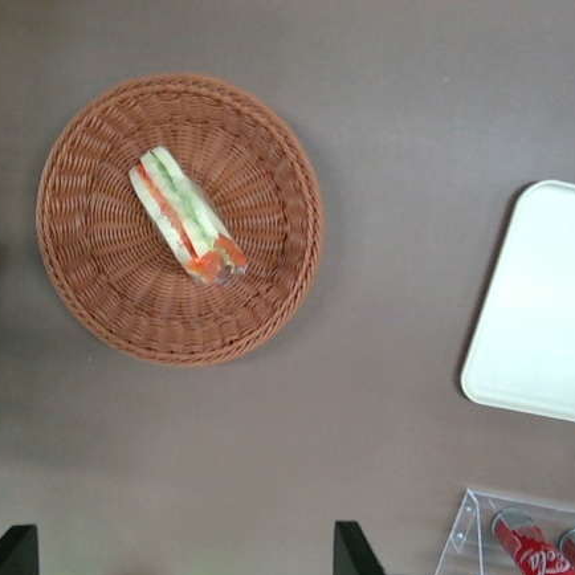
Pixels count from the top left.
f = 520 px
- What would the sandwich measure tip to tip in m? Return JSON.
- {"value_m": 0.151}
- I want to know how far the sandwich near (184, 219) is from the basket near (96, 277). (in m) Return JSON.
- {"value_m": 0.161}
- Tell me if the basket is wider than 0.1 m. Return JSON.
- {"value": true}
